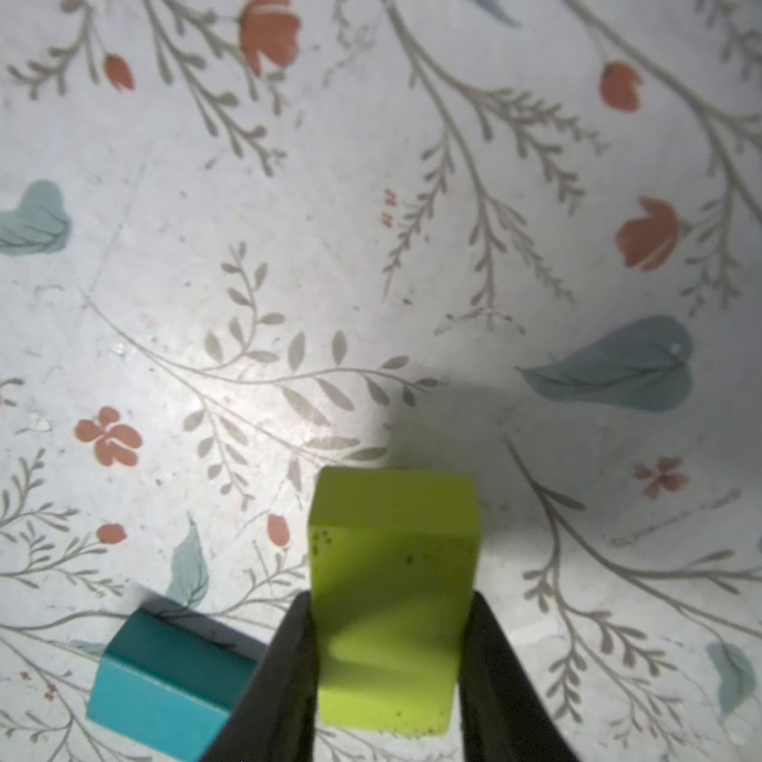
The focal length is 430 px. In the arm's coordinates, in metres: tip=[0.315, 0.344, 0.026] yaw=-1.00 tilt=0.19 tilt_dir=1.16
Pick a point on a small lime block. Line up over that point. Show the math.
Small lime block: at (394, 541)
Going straight down, the gripper lands at: (395, 617)
Error right in the picture: about 0.001 m
Error up in the picture: about 0.028 m
Picture right, in the arm's axes = (cos(yaw), sin(yaw)) = (cos(-1.00), sin(-1.00)) = (0.540, -0.841)
Picture up, in the arm's axes = (-sin(yaw), cos(yaw)) = (0.841, 0.540)
Move = error right * picture right + error up * picture up = 0.001 * (0.540, -0.841) + 0.028 * (0.841, 0.540) = (0.024, 0.014) m
Goal = tip + move = (0.315, 0.344) + (0.024, 0.014) = (0.339, 0.358) m
Length of the move = sqrt(0.024^2 + 0.014^2) = 0.028 m
Lined up already (within 0.02 m)? 0.028 >= 0.02, so no
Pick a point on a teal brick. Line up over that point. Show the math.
Teal brick: at (173, 673)
Going straight down, the gripper lands at: (395, 617)
Error right in the picture: about -0.062 m
Error up in the picture: about -0.033 m
Picture right, in the arm's axes = (cos(yaw), sin(yaw)) = (cos(-1.00), sin(-1.00)) = (0.540, -0.841)
Picture up, in the arm's axes = (-sin(yaw), cos(yaw)) = (0.841, 0.540)
Move = error right * picture right + error up * picture up = -0.062 * (0.540, -0.841) + (-0.033) * (0.841, 0.540) = (-0.061, 0.034) m
Goal = tip + move = (0.315, 0.344) + (-0.061, 0.034) = (0.254, 0.378) m
Length of the move = sqrt((-0.061)^2 + 0.034^2) = 0.070 m
Lined up already (within 0.02 m)? 0.070 >= 0.02, so no
